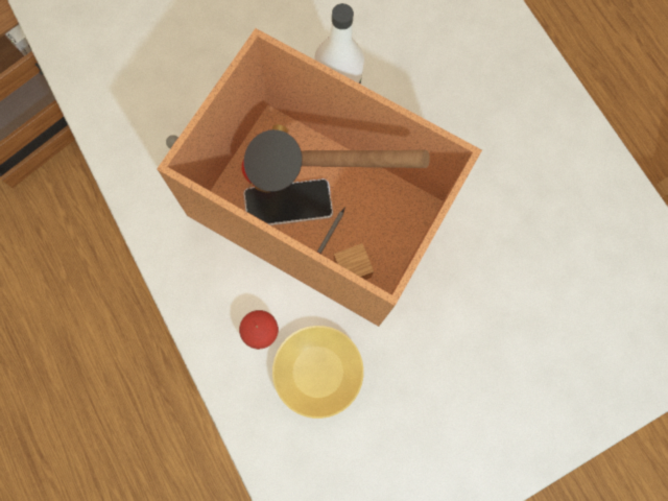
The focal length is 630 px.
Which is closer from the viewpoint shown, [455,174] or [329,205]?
[455,174]

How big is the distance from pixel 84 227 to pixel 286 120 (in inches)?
43.00

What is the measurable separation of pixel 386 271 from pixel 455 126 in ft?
0.989

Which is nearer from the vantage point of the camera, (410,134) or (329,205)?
(410,134)

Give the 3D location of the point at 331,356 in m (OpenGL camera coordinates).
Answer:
(-0.004, -0.174, -1.041)

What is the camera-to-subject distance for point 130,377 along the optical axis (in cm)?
186.6

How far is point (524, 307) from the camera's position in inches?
42.34

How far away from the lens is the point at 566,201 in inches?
44.27

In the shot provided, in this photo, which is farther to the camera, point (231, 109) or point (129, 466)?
point (129, 466)

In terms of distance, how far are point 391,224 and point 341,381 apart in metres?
0.280

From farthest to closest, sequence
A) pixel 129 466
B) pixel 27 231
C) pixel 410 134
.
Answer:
pixel 27 231, pixel 129 466, pixel 410 134

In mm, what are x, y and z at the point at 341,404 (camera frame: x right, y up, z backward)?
(12, -245, -1008)

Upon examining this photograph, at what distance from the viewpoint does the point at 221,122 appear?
3.240 feet

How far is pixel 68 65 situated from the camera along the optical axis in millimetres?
1159

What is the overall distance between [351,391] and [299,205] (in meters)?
0.327

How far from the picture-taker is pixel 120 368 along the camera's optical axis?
187.0cm

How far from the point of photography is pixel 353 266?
102.9cm

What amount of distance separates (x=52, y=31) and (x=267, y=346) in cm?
71.4

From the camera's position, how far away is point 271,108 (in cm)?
114.8

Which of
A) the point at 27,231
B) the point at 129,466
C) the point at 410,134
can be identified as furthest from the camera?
the point at 27,231

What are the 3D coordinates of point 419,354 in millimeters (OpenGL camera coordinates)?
(141, -172, -1050)

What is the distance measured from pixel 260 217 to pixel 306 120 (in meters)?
0.192

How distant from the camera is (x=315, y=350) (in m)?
1.043
